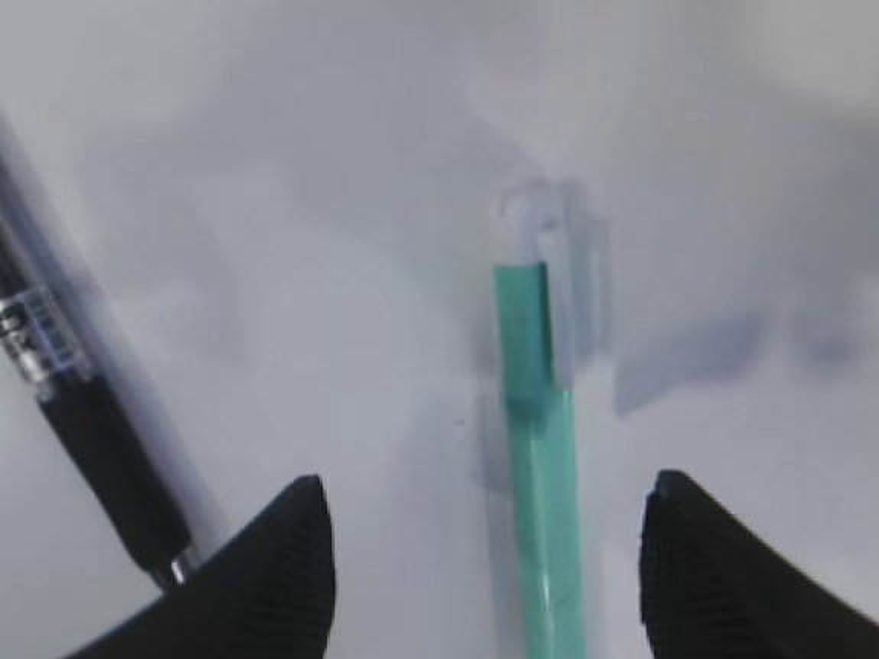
So in this shot, is the slim teal knife near 543,460 right or left of the black pen near 84,444?
A. right B. left
-> A
do the fingertips overshoot the black pen near 84,444 when the gripper goes 1 cm forward?
A. Yes B. No
-> B
Does forward motion of 0.9 cm put the gripper's fingertips on the far side of the point level with the slim teal knife near 543,460?
A. Yes B. No
-> B
